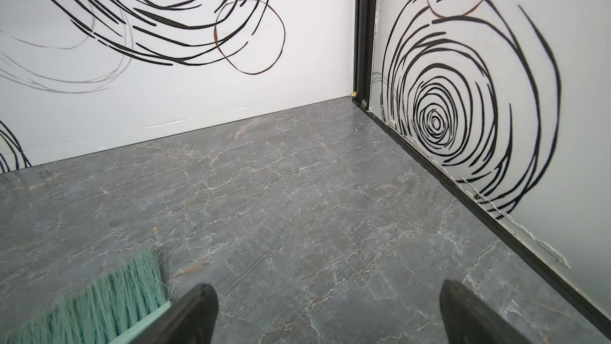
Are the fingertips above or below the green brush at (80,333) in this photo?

above

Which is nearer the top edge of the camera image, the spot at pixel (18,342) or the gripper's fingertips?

the gripper's fingertips

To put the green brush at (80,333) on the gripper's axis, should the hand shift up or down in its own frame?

down

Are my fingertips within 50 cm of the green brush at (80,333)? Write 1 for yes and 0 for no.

1

